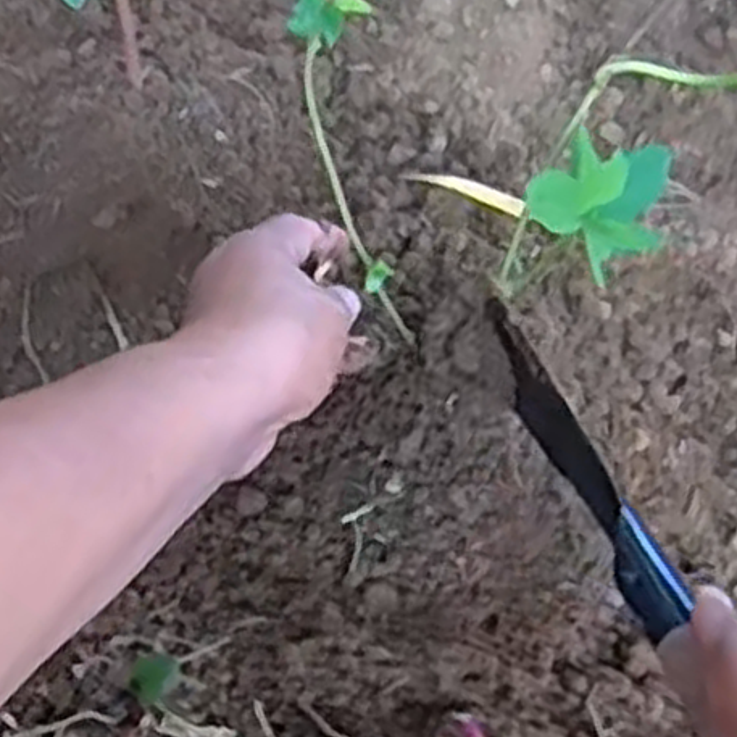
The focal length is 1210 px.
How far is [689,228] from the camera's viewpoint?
2.073 ft

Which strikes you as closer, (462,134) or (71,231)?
(71,231)

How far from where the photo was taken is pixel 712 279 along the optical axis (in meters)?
0.62

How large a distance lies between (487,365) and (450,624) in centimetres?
13.0

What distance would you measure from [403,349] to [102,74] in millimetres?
212

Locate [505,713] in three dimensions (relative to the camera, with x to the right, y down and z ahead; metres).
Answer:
(0.058, 0.146, 0.518)

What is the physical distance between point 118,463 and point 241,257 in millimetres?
125

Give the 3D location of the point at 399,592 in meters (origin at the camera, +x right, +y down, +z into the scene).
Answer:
(0.014, 0.102, 0.551)

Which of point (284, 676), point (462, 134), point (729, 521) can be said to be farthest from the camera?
point (462, 134)

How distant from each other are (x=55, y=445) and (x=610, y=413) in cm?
32.4

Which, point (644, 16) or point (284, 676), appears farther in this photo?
point (644, 16)

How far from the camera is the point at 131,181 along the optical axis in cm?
54.8

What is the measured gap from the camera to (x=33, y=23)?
65.2cm

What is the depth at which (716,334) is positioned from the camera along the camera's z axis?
0.61 metres

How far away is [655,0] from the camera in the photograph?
680 mm

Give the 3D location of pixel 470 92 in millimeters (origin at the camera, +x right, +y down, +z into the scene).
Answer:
(55, -150, 651)

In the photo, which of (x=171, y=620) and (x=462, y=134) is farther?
(x=462, y=134)

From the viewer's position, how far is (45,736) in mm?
478

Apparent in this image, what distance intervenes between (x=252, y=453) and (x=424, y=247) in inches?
7.71

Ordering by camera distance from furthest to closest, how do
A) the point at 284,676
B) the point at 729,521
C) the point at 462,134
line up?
the point at 462,134 > the point at 729,521 > the point at 284,676

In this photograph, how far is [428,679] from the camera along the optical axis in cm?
52.1

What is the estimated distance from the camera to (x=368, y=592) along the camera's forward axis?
0.55 m

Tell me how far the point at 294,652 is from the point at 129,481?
0.20 metres
